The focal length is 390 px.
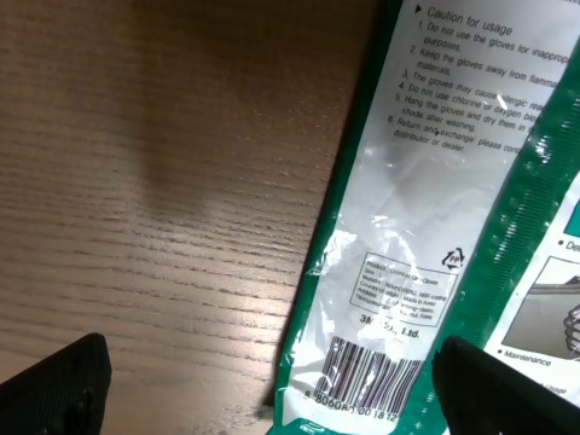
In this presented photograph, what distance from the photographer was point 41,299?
148 mm

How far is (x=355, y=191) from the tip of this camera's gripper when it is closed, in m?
0.065

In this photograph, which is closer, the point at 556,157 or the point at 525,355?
the point at 556,157

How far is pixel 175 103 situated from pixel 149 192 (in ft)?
0.108

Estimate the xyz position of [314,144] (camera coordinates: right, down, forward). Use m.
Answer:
(0.008, -0.025, 0.136)

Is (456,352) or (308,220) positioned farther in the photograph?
(308,220)

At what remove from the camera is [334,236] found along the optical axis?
5.51 inches

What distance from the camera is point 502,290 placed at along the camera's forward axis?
142mm

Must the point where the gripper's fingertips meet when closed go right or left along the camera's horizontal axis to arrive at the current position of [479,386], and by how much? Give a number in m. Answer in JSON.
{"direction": "right", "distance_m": 0.042}

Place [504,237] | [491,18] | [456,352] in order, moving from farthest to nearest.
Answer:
[504,237] → [491,18] → [456,352]

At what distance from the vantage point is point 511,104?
12.3 cm

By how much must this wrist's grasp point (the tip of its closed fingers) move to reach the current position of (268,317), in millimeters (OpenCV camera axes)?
(-3, 6, 63)

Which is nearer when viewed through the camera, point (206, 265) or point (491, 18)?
point (491, 18)

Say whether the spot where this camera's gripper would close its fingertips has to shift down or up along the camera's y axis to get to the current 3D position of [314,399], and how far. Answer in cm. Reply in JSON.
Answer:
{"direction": "down", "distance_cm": 3.9}

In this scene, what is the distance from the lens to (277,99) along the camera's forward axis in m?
0.130

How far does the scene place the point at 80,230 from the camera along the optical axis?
140mm

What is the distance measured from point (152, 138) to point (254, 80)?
0.039 m

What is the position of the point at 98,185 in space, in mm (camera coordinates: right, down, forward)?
(-68, -11, 135)

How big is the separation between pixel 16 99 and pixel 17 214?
0.134 ft

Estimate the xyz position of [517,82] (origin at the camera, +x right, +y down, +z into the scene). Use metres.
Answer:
(0.068, -0.041, 0.121)

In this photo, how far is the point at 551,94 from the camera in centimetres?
12.2

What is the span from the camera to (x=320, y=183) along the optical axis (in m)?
0.141

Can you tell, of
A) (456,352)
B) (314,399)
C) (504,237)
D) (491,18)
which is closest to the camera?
(456,352)

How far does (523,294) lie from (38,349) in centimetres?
19.0

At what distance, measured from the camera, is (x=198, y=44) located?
0.123 metres

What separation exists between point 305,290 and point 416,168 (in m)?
0.059

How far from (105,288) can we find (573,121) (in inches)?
6.71
